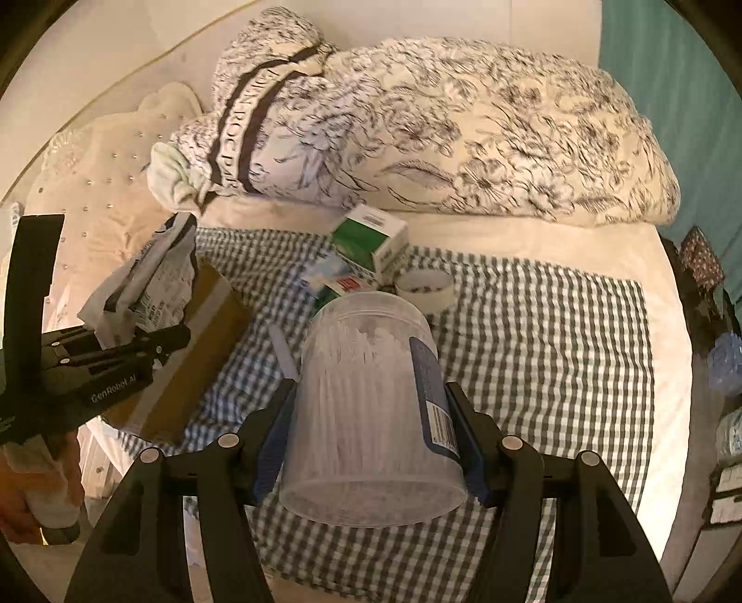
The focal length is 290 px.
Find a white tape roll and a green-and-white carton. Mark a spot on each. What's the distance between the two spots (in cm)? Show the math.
White tape roll: at (413, 290), depth ~ 40.8 cm
Green-and-white carton: at (372, 239), depth ~ 39.0 cm
Offset in the image plane ~ 9.1 cm
Depth offset = 40.8 - 39.0 = 1.8 cm
Total distance = sqrt(offset in the image plane**2 + depth offset**2) = sqrt(9.1**2 + 1.8**2) = 9.3 cm
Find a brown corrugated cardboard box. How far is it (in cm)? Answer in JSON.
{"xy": [161, 411], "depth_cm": 28.9}
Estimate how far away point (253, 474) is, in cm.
6.3
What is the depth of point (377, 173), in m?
0.447
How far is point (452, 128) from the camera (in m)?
0.394
